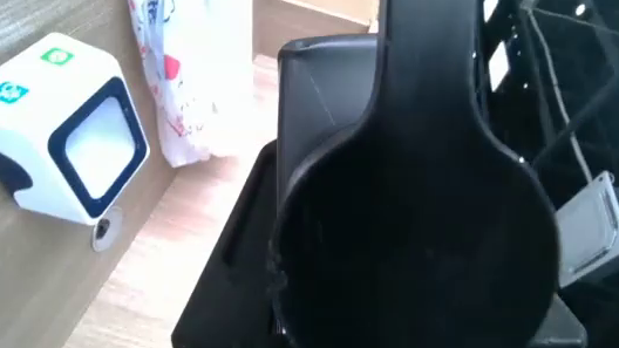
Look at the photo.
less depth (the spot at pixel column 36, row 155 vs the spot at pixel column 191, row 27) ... The spot at pixel column 36, row 155.
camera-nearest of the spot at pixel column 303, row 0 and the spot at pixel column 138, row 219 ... The spot at pixel column 138, row 219.
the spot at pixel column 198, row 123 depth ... 474 mm.
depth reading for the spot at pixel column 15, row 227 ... 326 mm.
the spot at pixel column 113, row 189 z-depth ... 323 mm.
